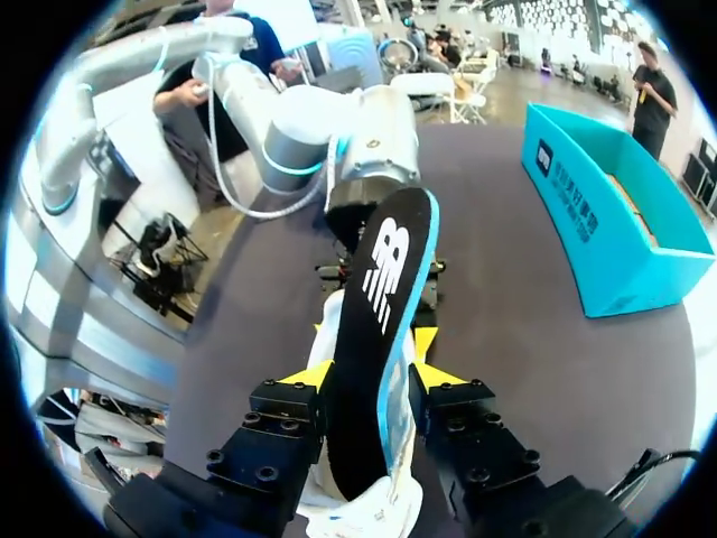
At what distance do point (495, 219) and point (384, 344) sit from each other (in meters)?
0.320

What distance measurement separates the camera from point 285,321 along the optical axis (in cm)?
30.8

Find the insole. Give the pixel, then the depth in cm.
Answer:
(381,325), 9.5 cm

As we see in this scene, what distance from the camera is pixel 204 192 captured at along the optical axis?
2.199m

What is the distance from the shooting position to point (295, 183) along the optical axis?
33.0 cm

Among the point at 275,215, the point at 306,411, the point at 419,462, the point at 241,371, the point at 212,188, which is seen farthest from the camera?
the point at 212,188

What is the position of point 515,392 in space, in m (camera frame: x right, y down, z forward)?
(0.149, 0.123, 0.194)

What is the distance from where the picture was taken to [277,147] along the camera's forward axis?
261 millimetres

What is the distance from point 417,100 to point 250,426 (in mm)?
3450

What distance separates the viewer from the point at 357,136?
24.8 centimetres

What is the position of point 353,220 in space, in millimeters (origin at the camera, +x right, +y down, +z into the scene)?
(-17, -45, 189)

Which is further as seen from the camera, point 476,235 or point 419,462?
point 476,235

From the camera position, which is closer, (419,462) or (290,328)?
(419,462)

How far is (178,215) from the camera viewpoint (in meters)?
2.113

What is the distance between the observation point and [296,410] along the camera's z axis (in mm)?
73

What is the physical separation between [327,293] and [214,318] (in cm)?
26.1

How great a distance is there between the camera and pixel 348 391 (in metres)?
0.101

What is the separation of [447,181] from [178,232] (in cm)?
205.0
